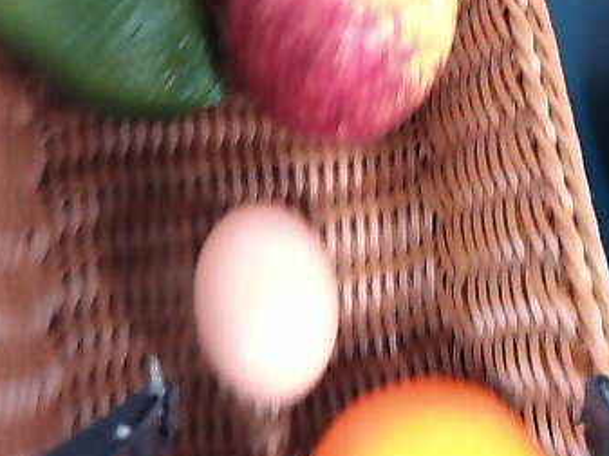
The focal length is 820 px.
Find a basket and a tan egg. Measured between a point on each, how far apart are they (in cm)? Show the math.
Basket: at (37, 227), depth ≈ 26.0 cm
Tan egg: at (266, 279), depth ≈ 23.9 cm
Gap across the image ≈ 7.7 cm
Depth gap = 26.0 - 23.9 = 2.1 cm
Total distance = √(gap across the image² + depth gap²) = √(7.7² + 2.1²) = 8.0 cm
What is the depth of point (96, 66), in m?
0.23
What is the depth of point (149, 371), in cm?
26.4
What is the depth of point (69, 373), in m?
0.26
